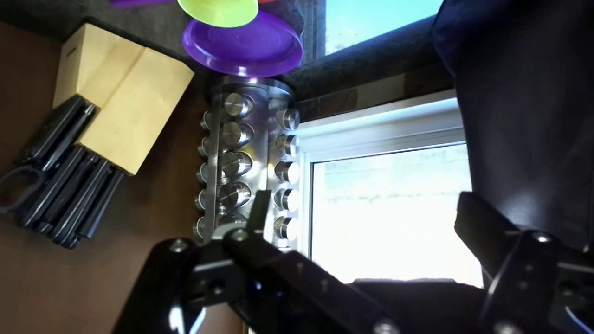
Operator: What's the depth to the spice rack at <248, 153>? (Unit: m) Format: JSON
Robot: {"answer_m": 0.656}
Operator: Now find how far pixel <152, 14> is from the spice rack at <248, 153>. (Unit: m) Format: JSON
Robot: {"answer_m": 0.278}
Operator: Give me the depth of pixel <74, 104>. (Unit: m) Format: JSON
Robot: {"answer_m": 0.503}
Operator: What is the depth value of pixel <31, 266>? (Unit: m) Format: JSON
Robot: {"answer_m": 0.516}
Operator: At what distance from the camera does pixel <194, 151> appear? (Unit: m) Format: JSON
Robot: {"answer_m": 0.758}
